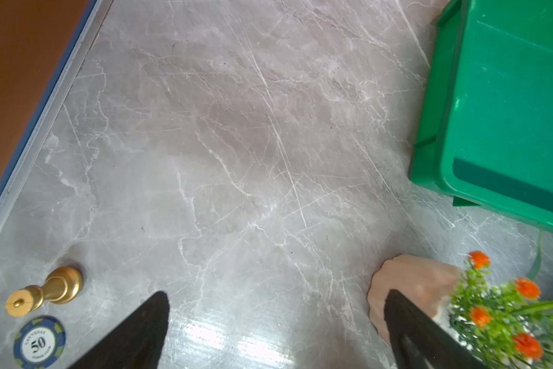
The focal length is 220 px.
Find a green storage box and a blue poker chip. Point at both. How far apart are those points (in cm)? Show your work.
Green storage box: at (509, 144), depth ≈ 26.8 cm
Blue poker chip: at (40, 338), depth ≈ 19.5 cm
Difference in the image plane ≈ 51.3 cm
Depth difference = 26.8 − 19.5 = 7.3 cm
Total distance = √(difference in the image plane² + depth difference²) = √(51.3² + 7.3²) = 51.8 cm
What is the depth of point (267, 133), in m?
0.242
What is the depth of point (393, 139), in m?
0.257
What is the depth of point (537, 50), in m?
0.288
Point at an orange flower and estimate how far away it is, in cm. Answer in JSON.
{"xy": [527, 288], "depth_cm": 10.2}
